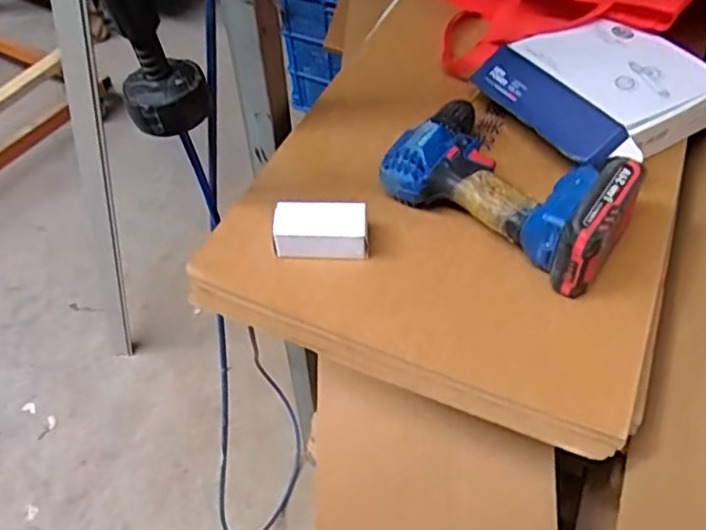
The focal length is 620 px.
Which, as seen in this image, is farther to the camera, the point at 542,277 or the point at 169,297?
the point at 169,297

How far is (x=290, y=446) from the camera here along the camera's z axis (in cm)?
141.5

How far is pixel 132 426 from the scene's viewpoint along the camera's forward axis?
151.1 centimetres

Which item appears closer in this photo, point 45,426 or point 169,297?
point 45,426

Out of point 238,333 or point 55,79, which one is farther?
point 55,79

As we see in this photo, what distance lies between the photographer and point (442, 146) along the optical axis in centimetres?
60.5

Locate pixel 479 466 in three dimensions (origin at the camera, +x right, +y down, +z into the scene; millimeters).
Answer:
(170, 270, 835)

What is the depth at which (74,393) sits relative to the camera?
157.1 centimetres

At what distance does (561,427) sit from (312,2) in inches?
70.75

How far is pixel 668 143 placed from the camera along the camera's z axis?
0.66 meters

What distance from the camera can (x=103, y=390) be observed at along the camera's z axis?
1.57 meters

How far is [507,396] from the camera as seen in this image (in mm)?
499

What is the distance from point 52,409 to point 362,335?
131.4 centimetres

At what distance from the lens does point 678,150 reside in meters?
0.66

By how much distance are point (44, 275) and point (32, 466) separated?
1.823 feet

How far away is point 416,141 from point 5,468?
4.497 ft

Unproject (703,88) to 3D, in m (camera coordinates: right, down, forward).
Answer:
(0.363, -0.182, 0.644)

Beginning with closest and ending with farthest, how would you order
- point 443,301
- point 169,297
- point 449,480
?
point 443,301, point 449,480, point 169,297

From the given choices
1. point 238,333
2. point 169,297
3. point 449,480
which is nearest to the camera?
point 449,480

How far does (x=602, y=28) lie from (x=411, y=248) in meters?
0.37

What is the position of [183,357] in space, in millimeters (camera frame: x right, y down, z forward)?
(-443, 243, 1629)

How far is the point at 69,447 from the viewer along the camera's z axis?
4.847 ft

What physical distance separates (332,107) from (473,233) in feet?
0.76
